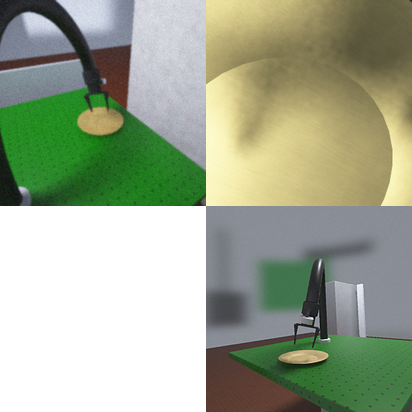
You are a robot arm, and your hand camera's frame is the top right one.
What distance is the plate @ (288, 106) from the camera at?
16.4 centimetres.
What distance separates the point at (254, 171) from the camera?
16.8 centimetres.
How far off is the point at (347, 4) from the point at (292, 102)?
5.7 centimetres.
